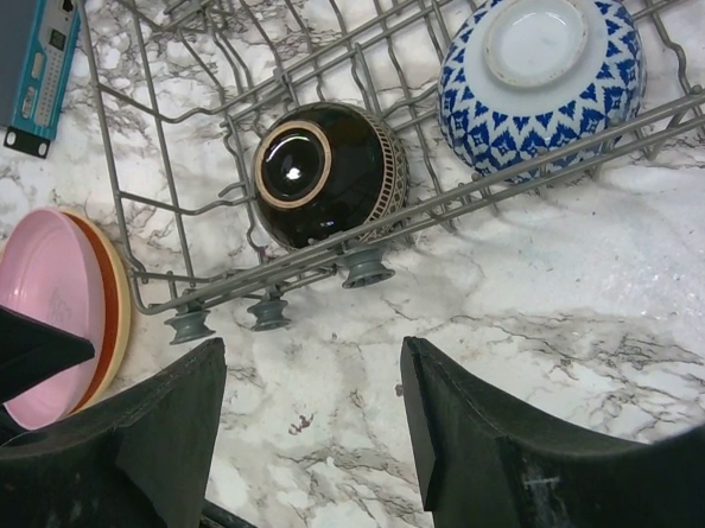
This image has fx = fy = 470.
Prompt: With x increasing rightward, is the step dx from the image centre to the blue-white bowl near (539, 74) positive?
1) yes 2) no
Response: 1

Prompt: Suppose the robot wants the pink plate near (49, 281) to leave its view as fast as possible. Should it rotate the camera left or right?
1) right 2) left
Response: 1

